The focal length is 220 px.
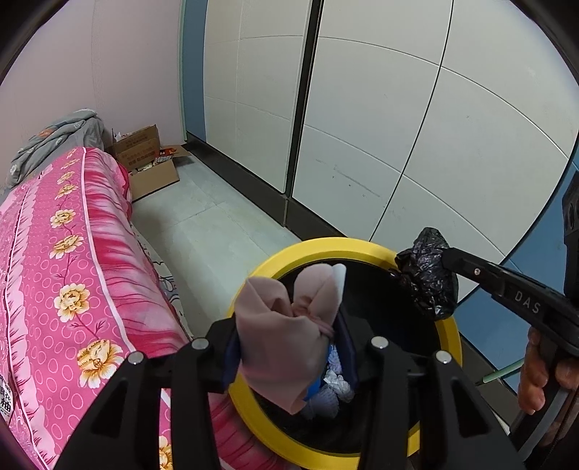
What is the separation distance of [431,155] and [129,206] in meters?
0.770

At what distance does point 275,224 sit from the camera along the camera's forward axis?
107.7 centimetres

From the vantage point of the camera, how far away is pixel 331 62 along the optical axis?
46.1 cm

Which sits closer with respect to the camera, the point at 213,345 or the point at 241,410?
the point at 213,345

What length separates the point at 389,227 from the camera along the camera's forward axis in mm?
625

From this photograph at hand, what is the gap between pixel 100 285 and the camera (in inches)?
6.64

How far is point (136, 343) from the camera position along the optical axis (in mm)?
149

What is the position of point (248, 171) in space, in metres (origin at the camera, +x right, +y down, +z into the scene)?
(-0.202, -0.369, 1.046)

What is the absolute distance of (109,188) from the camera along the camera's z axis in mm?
340

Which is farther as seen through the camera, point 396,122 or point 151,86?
point 151,86

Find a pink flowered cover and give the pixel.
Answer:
(65, 275)

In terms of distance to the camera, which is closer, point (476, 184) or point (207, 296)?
point (476, 184)

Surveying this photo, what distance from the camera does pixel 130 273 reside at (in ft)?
0.731

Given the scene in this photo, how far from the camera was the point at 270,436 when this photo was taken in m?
0.129

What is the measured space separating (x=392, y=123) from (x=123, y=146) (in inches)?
51.32

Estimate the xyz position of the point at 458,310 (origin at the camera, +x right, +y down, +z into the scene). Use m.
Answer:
(0.529, 0.201, 0.529)

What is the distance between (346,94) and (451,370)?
0.651 m

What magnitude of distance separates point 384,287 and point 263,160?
2.611 ft
